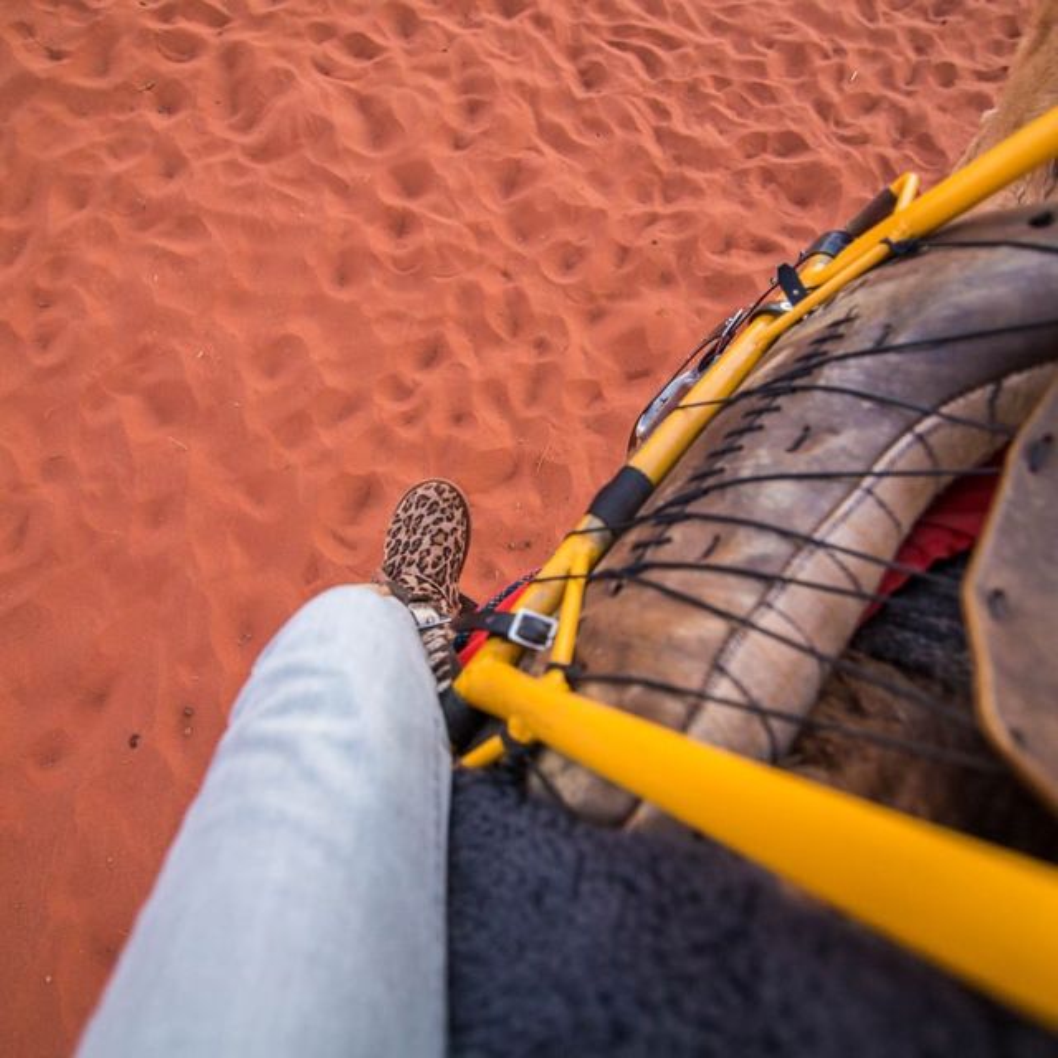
Q: Check whether the leopard print shoe lies at a greater depth than the black strap at (508, 625).
A: Yes
Q: Tell me the distance between the yellow metal bar at (572, 605) and the leopard print shoe at (428, 566).
A: 596 millimetres
Q: Need depth of the black rubber grip on bar at (622, 496) from the camera.
A: 876 millimetres
